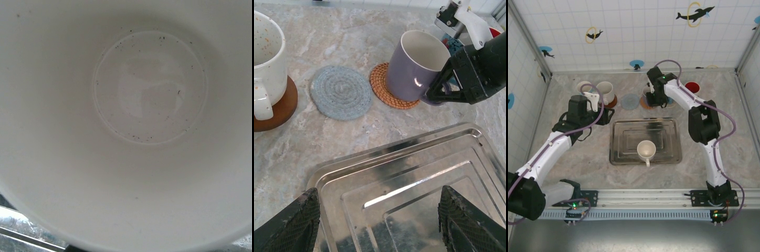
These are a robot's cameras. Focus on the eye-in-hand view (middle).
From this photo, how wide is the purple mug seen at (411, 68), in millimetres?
77 mm
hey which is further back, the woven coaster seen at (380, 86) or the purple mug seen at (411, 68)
the woven coaster
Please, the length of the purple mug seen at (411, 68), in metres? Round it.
0.12 m
